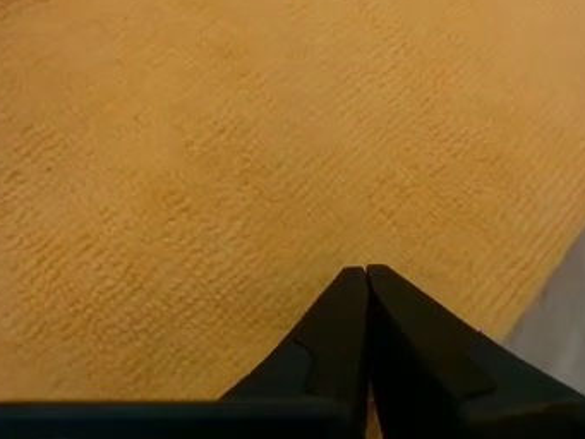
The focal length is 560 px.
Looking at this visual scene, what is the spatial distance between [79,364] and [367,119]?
0.080 meters

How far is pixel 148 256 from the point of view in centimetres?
11.3

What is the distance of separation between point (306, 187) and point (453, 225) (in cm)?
3.4

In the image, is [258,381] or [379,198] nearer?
[258,381]

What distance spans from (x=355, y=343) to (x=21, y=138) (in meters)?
0.085

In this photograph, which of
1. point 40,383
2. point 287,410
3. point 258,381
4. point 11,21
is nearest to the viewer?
point 287,410

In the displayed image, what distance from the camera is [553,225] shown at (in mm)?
128

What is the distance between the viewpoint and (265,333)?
0.112 metres

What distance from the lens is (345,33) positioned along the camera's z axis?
0.446ft

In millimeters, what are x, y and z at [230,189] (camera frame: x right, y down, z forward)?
(-13, -7, 120)

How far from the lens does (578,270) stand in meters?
0.136

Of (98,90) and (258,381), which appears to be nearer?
(258,381)

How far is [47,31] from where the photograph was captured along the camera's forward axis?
0.406 feet

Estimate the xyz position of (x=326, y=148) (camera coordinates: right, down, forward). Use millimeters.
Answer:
(8, -16, 126)

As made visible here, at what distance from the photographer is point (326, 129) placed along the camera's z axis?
0.128 meters

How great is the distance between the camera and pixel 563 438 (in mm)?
38

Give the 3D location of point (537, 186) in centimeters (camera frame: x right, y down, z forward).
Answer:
(5.9, -0.8, 13.0)

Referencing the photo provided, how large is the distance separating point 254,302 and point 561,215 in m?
0.075

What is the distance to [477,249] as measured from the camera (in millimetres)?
123

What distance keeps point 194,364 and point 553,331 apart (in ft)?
0.272

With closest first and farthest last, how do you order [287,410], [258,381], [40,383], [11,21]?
[287,410] → [258,381] → [40,383] → [11,21]

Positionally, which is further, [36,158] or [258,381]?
[36,158]

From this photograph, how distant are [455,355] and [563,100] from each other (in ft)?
0.324
